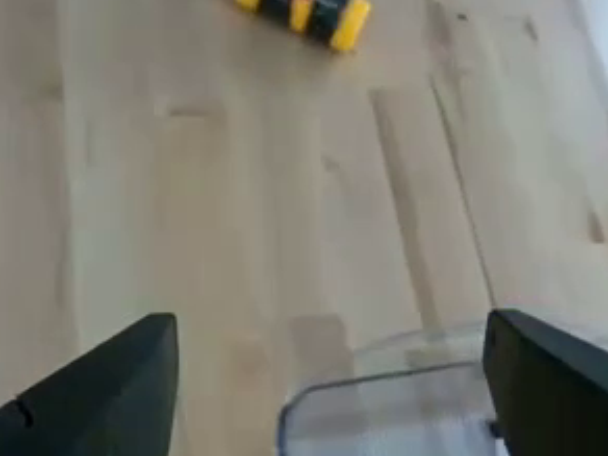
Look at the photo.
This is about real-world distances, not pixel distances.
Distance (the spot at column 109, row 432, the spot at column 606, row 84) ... 46.6cm.
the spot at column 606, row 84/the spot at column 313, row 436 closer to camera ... The spot at column 313, row 436.
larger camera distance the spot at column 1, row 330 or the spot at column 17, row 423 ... The spot at column 1, row 330.
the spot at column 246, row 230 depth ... 36.6cm.
